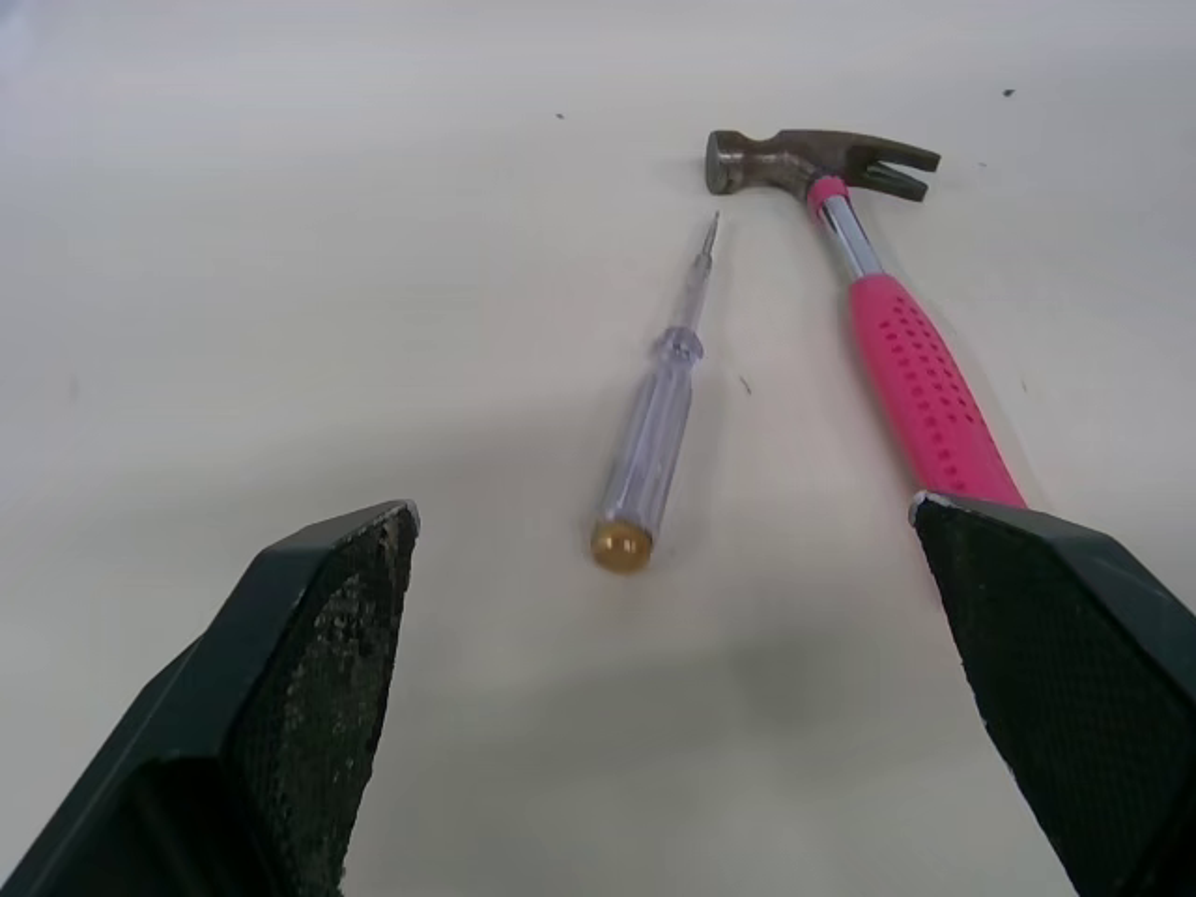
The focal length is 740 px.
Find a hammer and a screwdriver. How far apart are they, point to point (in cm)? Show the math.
Hammer: pixel (927, 402), depth: about 15.9 cm
Screwdriver: pixel (621, 542), depth: about 14.0 cm
Difference across the image: about 7.3 cm
Depth difference = 15.9 - 14.0 = 1.9 cm
Distance = sqrt(difference across the image^2 + depth difference^2) = sqrt(7.3^2 + 1.9^2) = 7.5 cm
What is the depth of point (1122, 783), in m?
0.064
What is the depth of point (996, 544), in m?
0.082
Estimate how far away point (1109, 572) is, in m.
0.070
